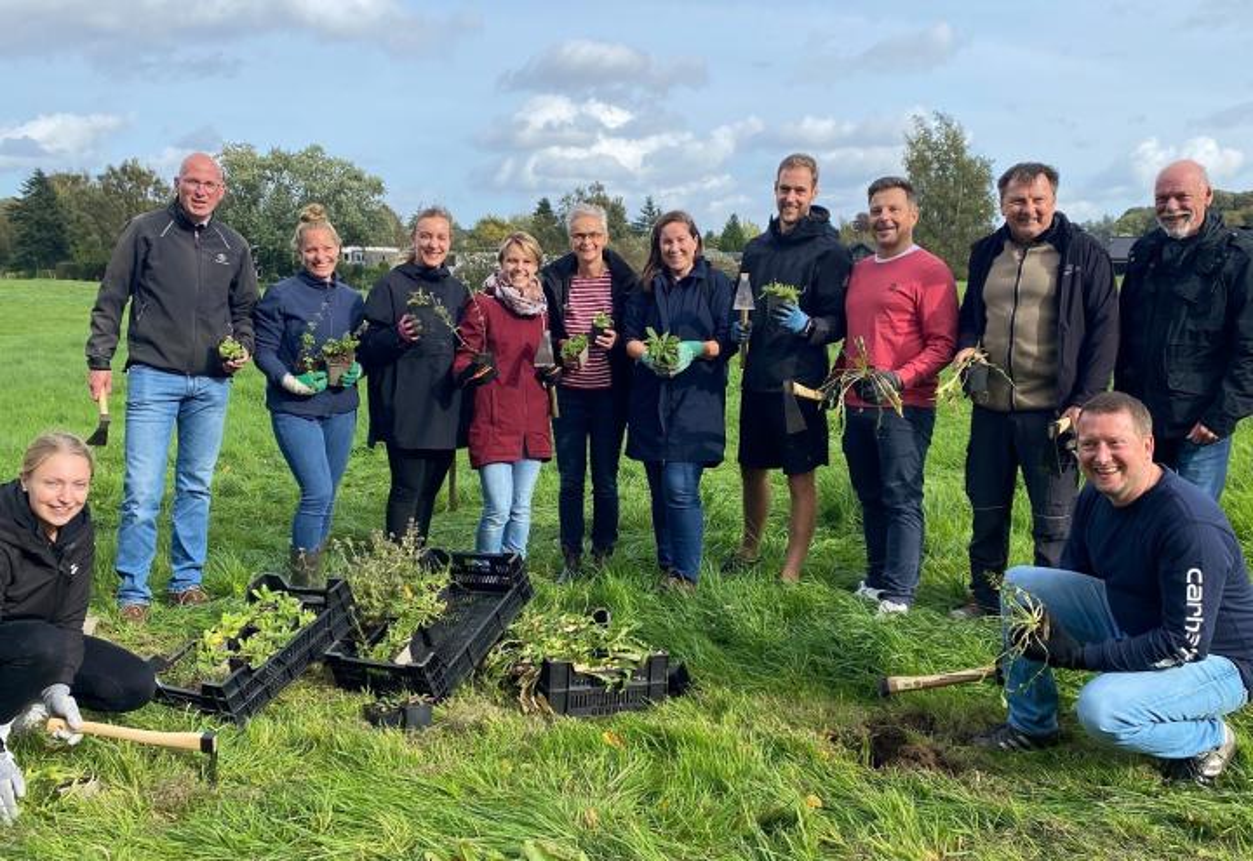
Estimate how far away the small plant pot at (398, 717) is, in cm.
437.1
